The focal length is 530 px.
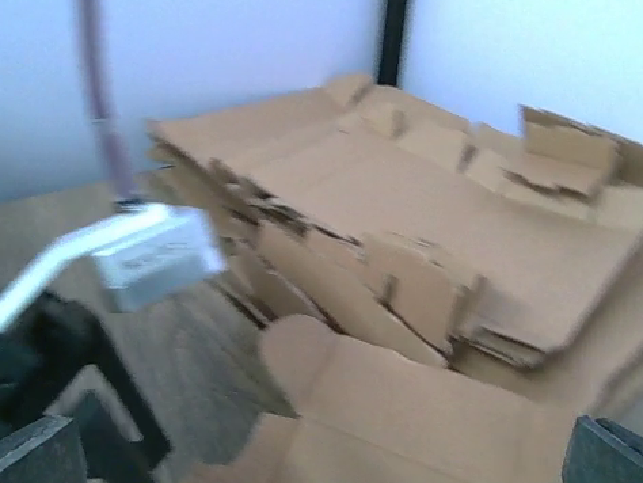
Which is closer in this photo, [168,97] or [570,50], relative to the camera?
[570,50]

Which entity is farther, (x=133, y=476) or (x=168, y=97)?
(x=168, y=97)

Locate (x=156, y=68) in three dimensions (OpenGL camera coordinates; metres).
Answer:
(-0.196, 0.206, -0.633)

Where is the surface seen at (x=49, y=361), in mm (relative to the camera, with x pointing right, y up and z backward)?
(-96, -42, -184)

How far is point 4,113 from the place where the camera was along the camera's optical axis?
568mm

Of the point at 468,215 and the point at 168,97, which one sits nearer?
the point at 468,215

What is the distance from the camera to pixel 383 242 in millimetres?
380

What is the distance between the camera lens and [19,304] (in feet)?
0.552

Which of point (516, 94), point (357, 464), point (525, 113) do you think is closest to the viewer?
point (357, 464)

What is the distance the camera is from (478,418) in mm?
263

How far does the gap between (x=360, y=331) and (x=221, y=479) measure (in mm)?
130

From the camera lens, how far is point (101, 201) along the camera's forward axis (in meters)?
0.559

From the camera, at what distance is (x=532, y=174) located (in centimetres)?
52.4

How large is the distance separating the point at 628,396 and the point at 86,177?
61.2 centimetres

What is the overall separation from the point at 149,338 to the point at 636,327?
37.0cm

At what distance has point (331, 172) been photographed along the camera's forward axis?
554 mm

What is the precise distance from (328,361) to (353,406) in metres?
0.030

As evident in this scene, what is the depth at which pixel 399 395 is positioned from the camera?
0.889ft

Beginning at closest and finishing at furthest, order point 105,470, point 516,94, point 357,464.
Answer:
point 105,470 → point 357,464 → point 516,94

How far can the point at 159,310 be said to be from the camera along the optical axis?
0.434 metres

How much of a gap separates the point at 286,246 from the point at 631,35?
389mm

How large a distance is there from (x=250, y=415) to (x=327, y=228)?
18.8 centimetres

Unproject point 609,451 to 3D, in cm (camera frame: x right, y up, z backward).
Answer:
(4.4, -3.2, -8.0)
